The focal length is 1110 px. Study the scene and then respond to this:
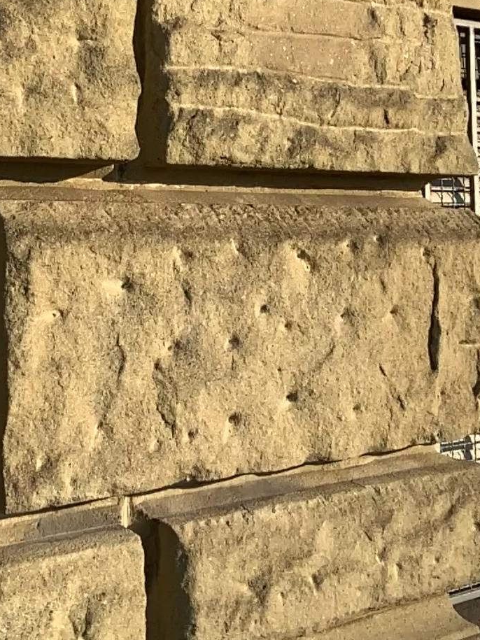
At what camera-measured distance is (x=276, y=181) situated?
1949mm

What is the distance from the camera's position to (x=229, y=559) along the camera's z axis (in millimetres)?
1839

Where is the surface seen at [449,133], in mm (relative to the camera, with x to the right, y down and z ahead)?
(414, -366, 2195)

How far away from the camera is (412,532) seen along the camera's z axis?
6.87 ft

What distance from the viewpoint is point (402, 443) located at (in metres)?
2.12

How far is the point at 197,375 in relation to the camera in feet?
5.87

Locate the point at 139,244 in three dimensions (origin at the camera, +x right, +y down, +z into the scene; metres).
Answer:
(-0.15, -0.12, 1.72)

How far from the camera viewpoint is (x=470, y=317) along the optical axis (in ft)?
7.25

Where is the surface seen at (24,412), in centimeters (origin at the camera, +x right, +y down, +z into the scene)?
(-31, 13, 161)

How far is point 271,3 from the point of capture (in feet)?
6.32

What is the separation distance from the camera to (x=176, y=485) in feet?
6.16

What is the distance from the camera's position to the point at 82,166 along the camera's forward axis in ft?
5.61
